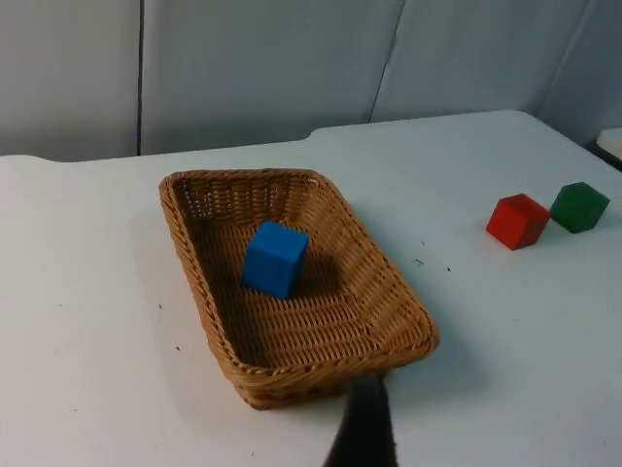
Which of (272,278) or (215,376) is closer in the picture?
(215,376)

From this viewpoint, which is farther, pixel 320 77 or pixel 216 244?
pixel 320 77

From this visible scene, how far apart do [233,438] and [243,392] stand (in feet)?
0.121

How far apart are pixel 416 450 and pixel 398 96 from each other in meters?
0.678

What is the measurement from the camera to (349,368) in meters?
0.466

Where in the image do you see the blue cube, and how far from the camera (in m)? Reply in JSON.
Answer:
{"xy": [274, 257], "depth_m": 0.561}

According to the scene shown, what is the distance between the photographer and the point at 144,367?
509 millimetres

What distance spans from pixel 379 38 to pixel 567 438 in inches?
24.88

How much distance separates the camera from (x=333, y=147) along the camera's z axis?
35.47 inches

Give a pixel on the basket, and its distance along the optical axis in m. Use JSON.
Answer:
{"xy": [293, 282], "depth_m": 0.581}

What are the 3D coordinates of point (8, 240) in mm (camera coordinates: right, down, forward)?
(-305, -3, 599)

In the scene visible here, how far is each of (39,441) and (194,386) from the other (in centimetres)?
12.1

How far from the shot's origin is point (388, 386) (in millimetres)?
547

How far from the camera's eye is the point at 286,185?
686 mm

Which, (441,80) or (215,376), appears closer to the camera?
(215,376)

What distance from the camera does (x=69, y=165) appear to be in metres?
0.722

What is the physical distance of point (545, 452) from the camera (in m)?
0.522

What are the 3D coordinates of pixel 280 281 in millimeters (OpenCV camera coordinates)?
(-33, 36, 577)

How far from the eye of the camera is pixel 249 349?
53.4 centimetres
